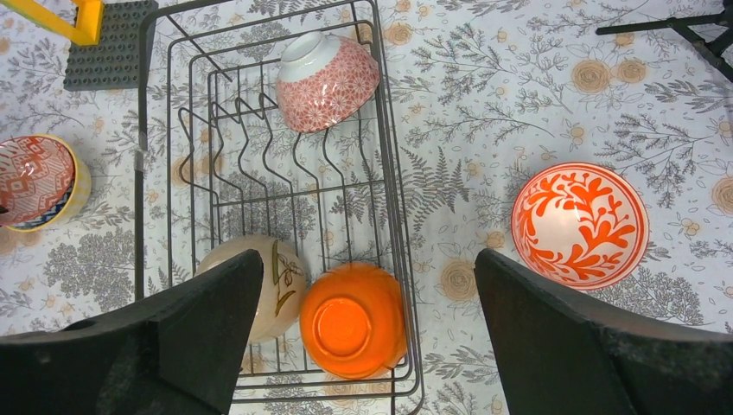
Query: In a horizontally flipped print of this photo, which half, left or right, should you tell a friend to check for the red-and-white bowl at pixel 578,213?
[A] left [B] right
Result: A
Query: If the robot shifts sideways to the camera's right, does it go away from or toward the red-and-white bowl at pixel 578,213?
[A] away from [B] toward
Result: B
